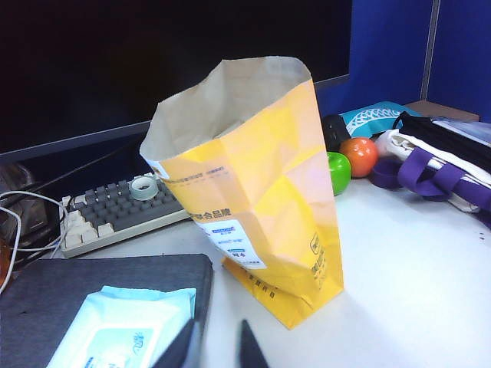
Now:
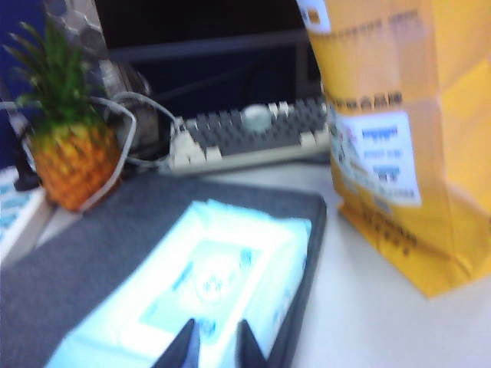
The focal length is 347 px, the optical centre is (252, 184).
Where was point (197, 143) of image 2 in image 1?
[88, 222]
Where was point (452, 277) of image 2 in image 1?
[302, 310]
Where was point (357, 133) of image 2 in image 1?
[209, 232]
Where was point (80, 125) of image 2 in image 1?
out of view
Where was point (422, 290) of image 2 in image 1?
[284, 325]
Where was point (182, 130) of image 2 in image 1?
[71, 210]
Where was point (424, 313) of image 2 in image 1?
[286, 344]
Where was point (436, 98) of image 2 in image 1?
[251, 210]
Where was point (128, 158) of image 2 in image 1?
[18, 250]
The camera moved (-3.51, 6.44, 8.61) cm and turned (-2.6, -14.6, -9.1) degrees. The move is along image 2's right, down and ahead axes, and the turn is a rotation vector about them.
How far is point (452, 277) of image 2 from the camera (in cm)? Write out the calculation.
Same point in image 1: (302, 310)
Lens distortion: small
Corrected for the turn = (302, 310) rotated by (2.6, 14.6, 9.1) degrees = (375, 314)
Parallax in x = 375 - 452 = -77 px
Pixels from centre = 375 - 252 = 123 px
Depth = (focal length * move right - pixels from centre * move ahead) / parallax = (347 * (-3.51) - 123 * 8.61) / (-77) = (-1217.97 - 1059.03) / (-77) = -2277 / (-77) = 29.6 cm
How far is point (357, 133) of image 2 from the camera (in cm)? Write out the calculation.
Same point in image 1: (209, 232)
Lens distortion: small
Corrected for the turn = (209, 232) rotated by (2.6, 14.6, 9.1) degrees = (292, 216)
Parallax in y = 216 - 133 = 83 px
Pixels from centre = 216 - 184 = 32 px
Depth = (focal length * move down - pixels from centre * move ahead) / parallax = (347 * 6.44 - 32 * 8.61) / 83 = (2234.68 - 275.52) / 83 = 1959.16 / 83 = 23.6 cm
